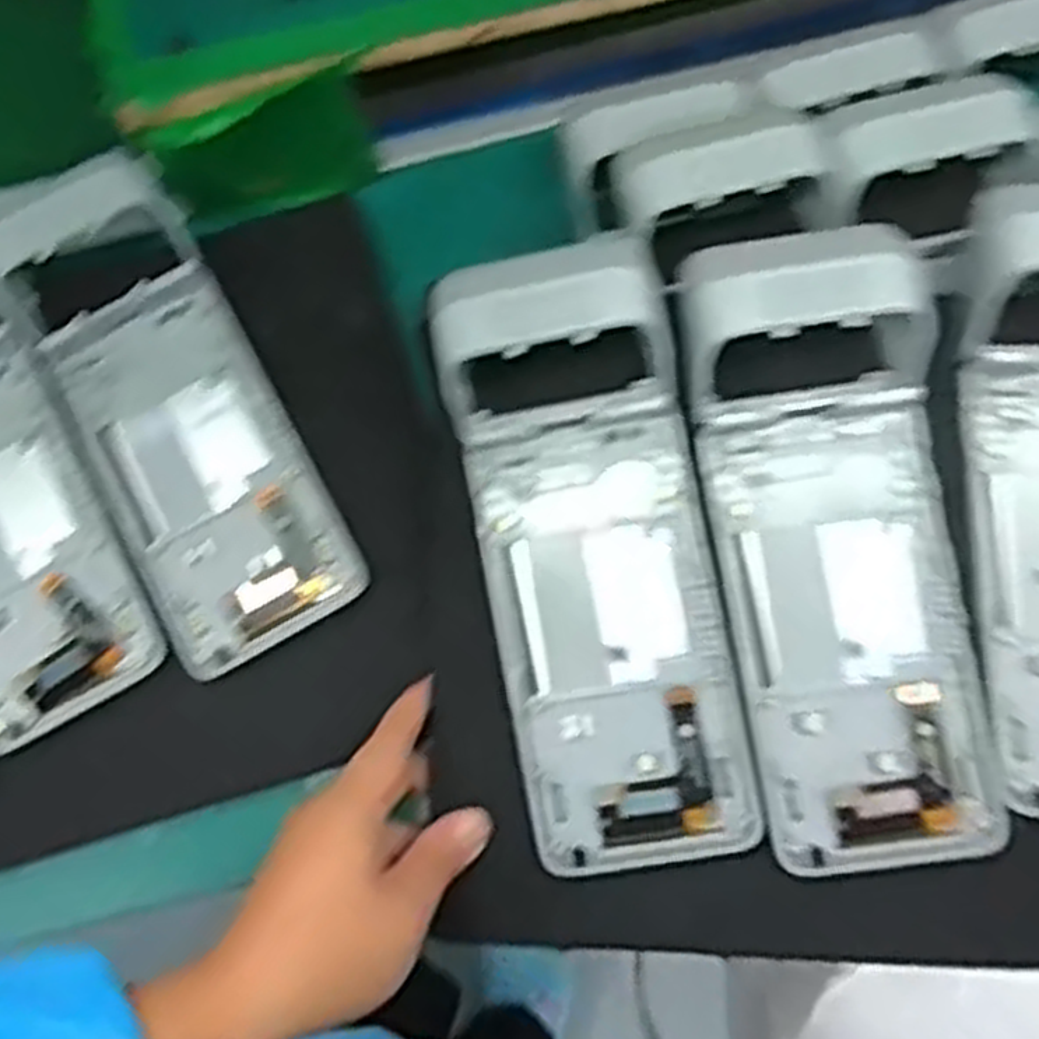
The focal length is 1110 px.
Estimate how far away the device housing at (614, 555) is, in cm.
40.8
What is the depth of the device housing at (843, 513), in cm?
40.4
